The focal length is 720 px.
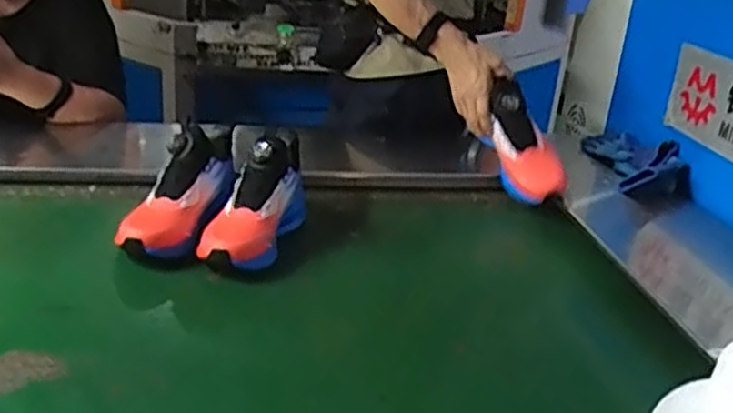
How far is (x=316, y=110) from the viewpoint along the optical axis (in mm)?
1695

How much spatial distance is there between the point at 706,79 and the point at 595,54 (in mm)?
375

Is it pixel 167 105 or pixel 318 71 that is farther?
pixel 167 105

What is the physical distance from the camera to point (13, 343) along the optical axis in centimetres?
73.7

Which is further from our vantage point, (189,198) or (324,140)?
(324,140)

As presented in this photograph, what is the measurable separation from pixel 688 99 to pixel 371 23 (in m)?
0.562

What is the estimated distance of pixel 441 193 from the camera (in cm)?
118.0

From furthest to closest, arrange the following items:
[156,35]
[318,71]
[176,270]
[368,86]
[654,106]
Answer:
[156,35] > [318,71] > [368,86] > [654,106] > [176,270]

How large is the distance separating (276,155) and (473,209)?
1.228 feet

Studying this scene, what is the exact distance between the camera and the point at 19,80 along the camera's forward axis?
3.736ft

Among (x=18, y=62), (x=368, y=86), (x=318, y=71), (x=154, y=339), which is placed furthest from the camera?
(x=318, y=71)

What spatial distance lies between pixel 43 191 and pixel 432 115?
0.696 meters

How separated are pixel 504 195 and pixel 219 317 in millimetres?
536

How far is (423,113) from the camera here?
4.494ft

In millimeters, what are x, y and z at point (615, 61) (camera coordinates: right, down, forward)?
(492, -287, 1429)

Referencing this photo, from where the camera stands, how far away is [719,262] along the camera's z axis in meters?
1.099

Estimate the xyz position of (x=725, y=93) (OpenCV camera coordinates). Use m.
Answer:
(0.540, -0.170, 1.087)

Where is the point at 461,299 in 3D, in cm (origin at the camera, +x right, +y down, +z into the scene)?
(15.1, 14.8, 114.7)

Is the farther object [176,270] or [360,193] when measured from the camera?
[360,193]

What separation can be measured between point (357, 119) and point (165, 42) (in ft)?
2.092

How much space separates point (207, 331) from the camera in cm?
79.3

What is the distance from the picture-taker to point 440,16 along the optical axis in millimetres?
1118

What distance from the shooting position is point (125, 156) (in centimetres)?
130.2
